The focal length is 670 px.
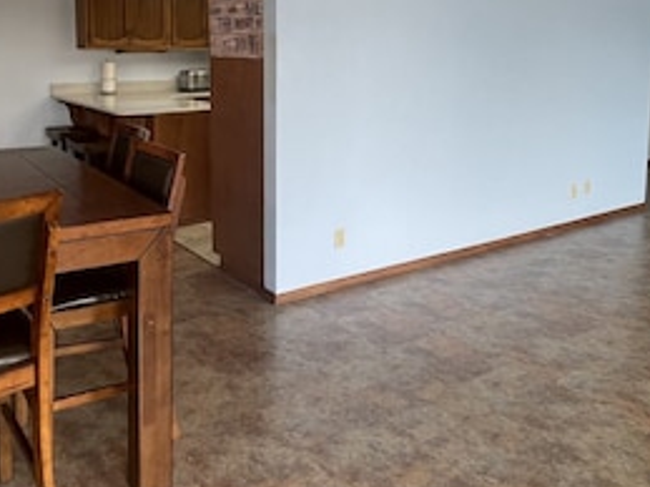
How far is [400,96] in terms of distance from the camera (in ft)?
13.0

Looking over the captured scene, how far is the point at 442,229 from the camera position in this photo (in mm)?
4471

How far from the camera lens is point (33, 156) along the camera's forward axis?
285 cm

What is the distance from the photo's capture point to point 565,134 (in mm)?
5114

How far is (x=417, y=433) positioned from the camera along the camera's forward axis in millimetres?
2697

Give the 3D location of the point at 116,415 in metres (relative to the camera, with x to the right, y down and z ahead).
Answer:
(-0.82, 0.64, 2.68)

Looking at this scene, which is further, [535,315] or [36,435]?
[535,315]

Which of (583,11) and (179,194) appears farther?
(583,11)

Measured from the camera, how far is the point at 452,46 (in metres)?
4.12

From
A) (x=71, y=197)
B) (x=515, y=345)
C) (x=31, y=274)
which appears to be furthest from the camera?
(x=515, y=345)

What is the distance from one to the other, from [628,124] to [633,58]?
521 millimetres

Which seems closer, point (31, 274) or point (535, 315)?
point (31, 274)

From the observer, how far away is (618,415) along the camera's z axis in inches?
114

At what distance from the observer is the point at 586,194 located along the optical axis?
5.45m

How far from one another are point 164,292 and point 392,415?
116cm

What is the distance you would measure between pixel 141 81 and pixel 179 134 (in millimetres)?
1739

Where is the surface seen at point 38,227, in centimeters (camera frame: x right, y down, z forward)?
(-71, -5, 161)

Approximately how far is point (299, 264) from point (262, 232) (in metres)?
0.27

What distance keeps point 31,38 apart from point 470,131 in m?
3.80

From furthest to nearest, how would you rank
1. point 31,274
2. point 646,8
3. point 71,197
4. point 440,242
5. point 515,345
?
point 646,8
point 440,242
point 515,345
point 71,197
point 31,274

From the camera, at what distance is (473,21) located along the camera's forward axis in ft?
13.7

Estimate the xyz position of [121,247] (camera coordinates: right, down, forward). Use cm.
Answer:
(-60, 0, 194)

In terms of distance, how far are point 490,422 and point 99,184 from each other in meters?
1.72
